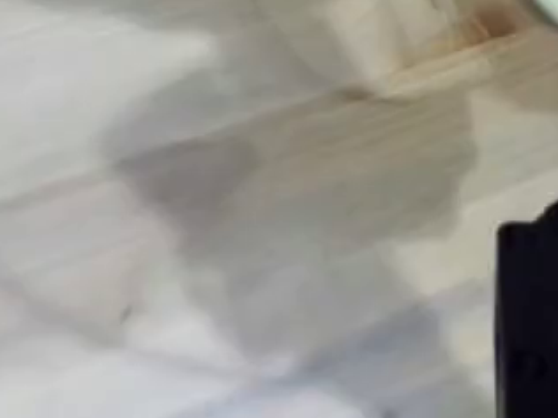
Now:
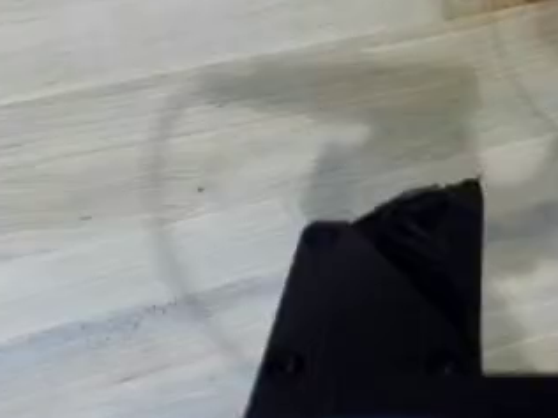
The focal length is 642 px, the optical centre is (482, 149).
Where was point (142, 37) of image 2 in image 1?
[7, 143]
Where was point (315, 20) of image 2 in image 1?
[243, 89]
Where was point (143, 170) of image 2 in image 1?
[42, 311]
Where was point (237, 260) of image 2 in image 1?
[184, 391]
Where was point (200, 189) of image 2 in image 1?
[123, 319]
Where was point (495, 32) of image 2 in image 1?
[461, 76]
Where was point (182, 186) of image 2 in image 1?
[99, 320]
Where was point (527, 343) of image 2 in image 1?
hidden
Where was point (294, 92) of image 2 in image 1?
[228, 182]
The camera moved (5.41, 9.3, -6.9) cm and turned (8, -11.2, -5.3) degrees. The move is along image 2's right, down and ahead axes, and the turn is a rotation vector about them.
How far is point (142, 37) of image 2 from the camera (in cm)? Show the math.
In image 1: (7, 143)
Lens distortion: small
Without the rotation = (7, 143) rotated by (-8, 11.2, 5.3) degrees = (176, 195)
Parallax in y = 195 − 37 = 158 px
Pixels from centre = 195 − 149 = 46 px
Depth = (focal length × move down − pixels from centre × move ahead) / parallax = (642 × 9.3 − 46 × (-6.9)) / 158 = (5970.6 − (-317.4)) / 158 = 6288 / 158 = 39.8 cm
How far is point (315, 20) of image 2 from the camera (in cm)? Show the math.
In image 1: (243, 89)
Lens distortion: small
Without the rotation = (243, 89) rotated by (-8, 11.2, 5.3) degrees = (381, 165)
Parallax in y = 165 − 20 = 145 px
Pixels from centre = 165 − 149 = 16 px
Depth = (focal length × move down − pixels from centre × move ahead) / parallax = (642 × 9.3 − 16 × (-6.9)) / 145 = (5970.6 − (-110.4)) / 145 = 6081 / 145 = 41.9 cm
